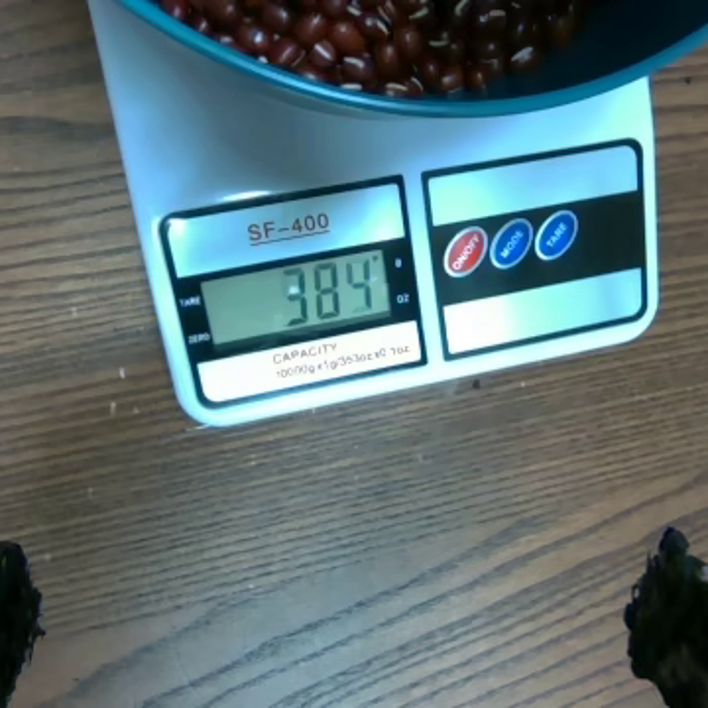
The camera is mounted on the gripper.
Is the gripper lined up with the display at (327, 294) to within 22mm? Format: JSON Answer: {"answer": true}
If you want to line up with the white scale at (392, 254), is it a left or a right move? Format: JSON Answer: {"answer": "right"}
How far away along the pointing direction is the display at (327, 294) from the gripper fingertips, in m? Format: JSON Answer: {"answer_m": 0.102}
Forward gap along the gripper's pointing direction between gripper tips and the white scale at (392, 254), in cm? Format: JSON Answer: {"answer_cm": 10.7}
